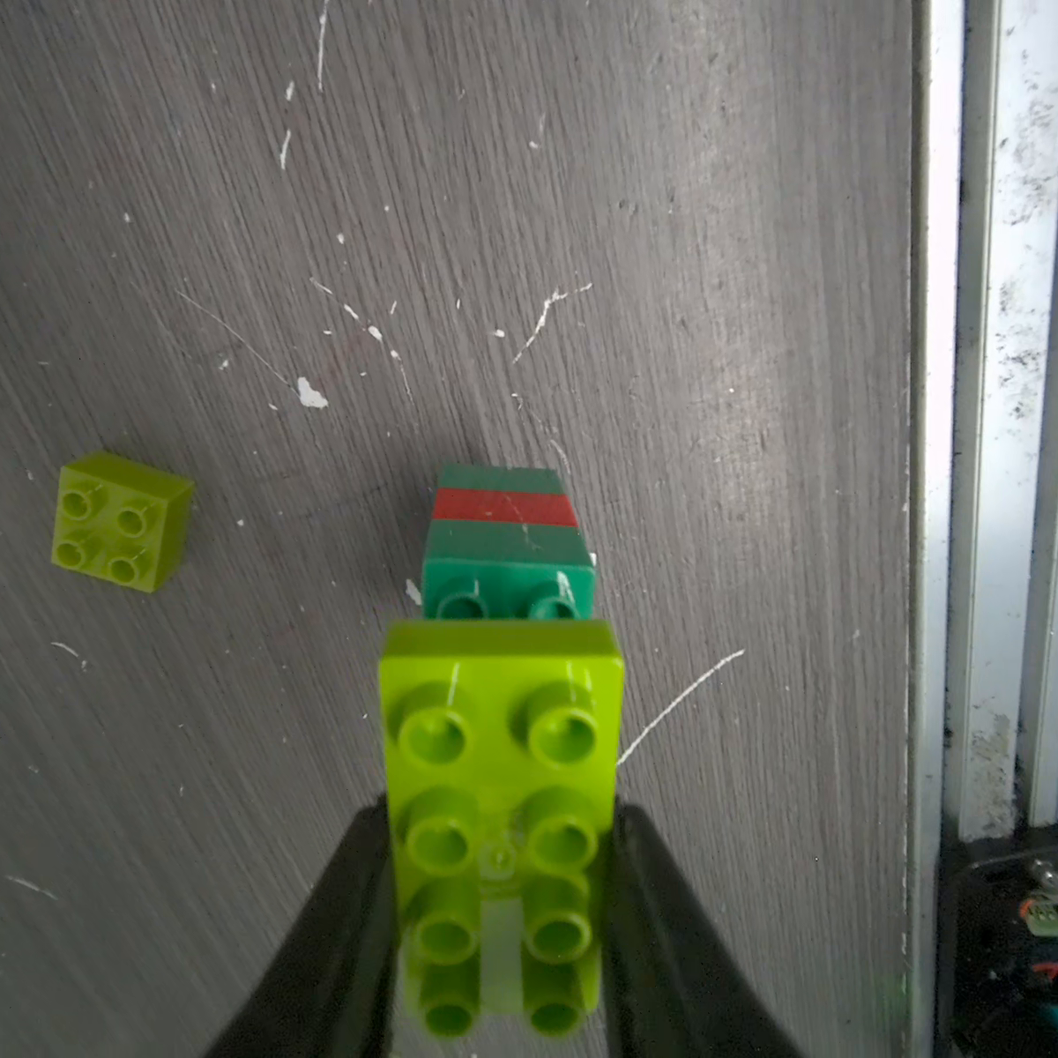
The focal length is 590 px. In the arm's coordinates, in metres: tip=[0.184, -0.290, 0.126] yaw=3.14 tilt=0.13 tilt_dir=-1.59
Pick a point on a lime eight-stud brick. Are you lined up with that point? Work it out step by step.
Lime eight-stud brick: at (502, 825)
Where the gripper would land: (489, 843)
Error right in the picture: about 0.002 m
Error up in the picture: about 0.018 m
Picture right, in the arm's axes = (cos(yaw), sin(yaw)) = (cos(3.14), sin(3.14)) = (-1.000, 0.002)
Picture up, in the arm's axes = (-sin(yaw), cos(yaw)) = (-0.002, -1.000)
Move = error right * picture right + error up * picture up = 0.002 * (-1.000, 0.002) + 0.018 * (-0.002, -1.000) = (-0.002, -0.018) m
New position = tip + move = (0.184, -0.290) + (-0.002, -0.018) = (0.182, -0.308) m
Distance to move = sqrt((-0.002)^2 + (-0.018)^2) = 0.018 m
Lined up (within 0.02 m)? 0.018 < 0.02, so yes
